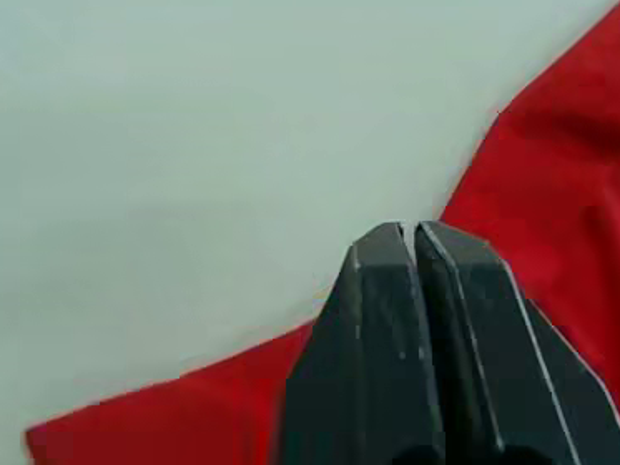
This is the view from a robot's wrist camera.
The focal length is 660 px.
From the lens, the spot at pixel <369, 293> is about 70 millimeters away.
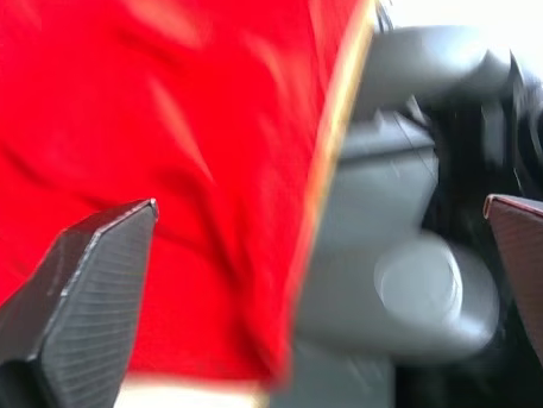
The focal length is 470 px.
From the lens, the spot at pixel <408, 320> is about 353 millimeters away.
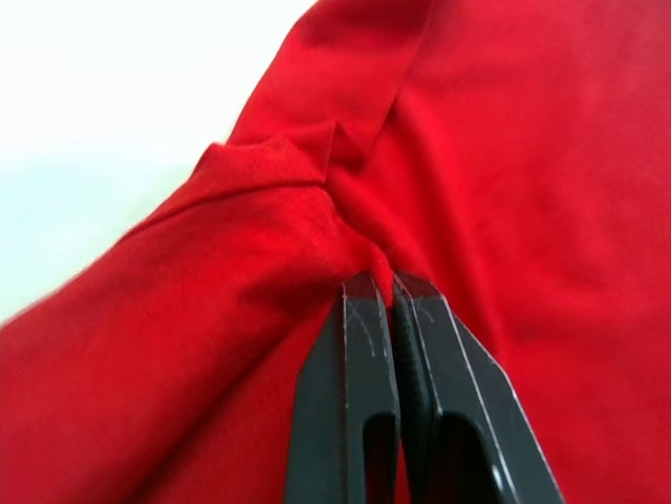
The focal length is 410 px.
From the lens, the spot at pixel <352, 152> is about 115 millimeters away.
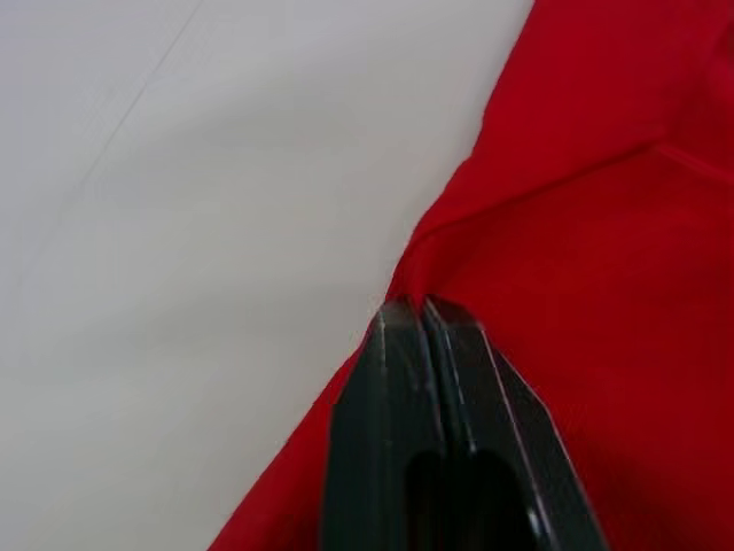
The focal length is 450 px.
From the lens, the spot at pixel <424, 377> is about 64 millimeters away.
